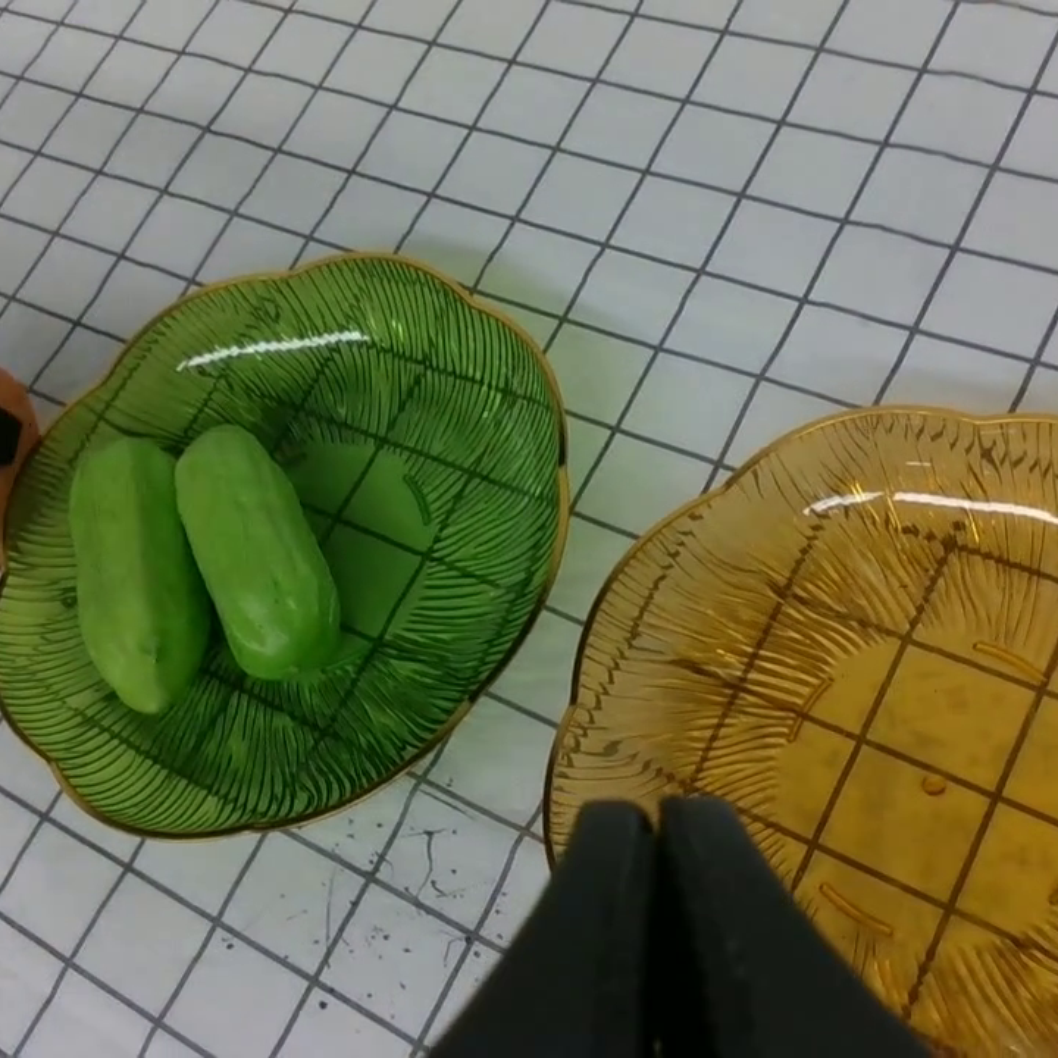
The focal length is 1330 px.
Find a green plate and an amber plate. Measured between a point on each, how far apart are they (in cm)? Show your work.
Green plate: at (343, 354), depth ≈ 57.8 cm
Amber plate: at (957, 644), depth ≈ 46.3 cm
Difference in the image plane ≈ 26.4 cm
Depth difference = 57.8 - 46.3 = 11.5 cm
Distance = √(difference in the image plane² + depth difference²) = √(26.4² + 11.5²) = 28.8 cm
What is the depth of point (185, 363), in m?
0.586
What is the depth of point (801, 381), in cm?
52.4
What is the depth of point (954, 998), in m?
0.419
